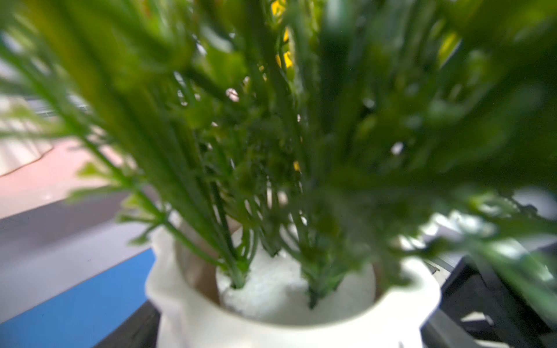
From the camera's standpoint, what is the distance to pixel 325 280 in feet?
0.257

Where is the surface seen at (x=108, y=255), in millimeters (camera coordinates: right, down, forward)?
(-477, 218, 541)

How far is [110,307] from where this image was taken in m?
0.319

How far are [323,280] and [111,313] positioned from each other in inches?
16.13

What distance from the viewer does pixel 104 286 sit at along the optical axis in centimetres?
34.8

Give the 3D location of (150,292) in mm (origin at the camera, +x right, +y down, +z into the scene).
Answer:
(-44, 38, 66)

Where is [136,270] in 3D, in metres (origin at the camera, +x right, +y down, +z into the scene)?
(-0.274, 0.176, 0.369)

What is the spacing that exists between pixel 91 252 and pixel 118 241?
0.058 m

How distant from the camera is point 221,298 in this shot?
80 millimetres

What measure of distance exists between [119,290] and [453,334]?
0.462 metres

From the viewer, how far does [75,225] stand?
0.469 meters

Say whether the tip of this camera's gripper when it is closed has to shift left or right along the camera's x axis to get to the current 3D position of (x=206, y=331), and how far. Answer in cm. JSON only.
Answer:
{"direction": "left", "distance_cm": 2.1}

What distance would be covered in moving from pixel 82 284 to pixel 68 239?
20.1cm

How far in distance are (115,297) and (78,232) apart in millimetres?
266

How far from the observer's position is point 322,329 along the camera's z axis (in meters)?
0.057

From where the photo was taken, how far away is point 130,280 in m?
0.356

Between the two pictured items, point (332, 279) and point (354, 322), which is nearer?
point (354, 322)

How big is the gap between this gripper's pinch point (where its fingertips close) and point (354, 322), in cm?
4.4

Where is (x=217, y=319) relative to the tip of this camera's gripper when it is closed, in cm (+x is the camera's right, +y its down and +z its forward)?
(-1.9, -0.9, -3.7)

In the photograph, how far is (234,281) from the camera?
82mm

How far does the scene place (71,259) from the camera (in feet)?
1.609

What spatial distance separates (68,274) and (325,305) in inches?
28.62
